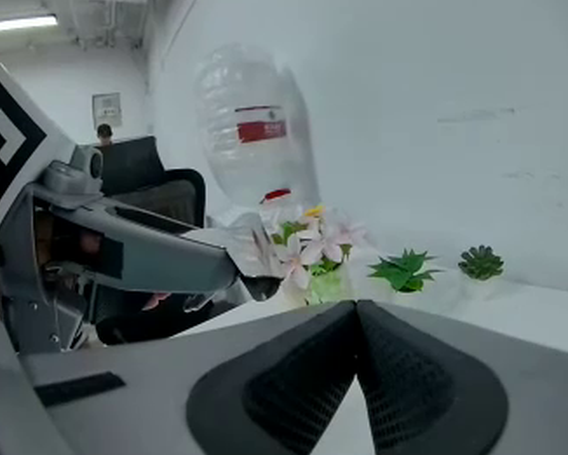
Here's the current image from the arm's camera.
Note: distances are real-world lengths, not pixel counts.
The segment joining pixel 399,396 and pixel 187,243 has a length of 13 cm.
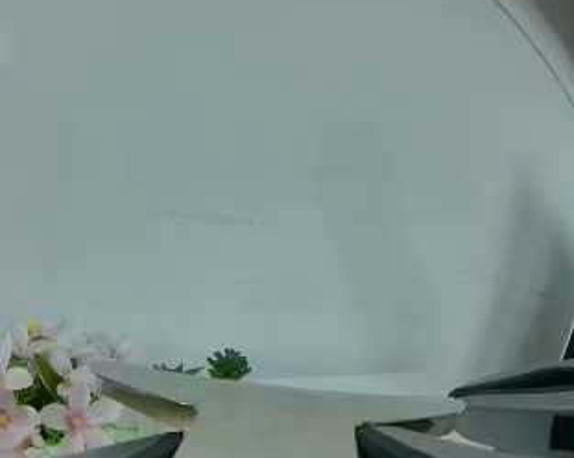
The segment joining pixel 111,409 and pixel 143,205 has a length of 37 cm.
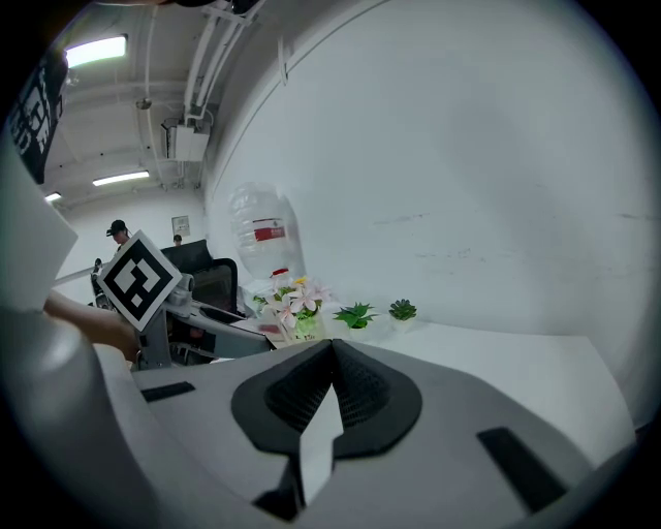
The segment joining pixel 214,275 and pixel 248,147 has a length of 114 cm.
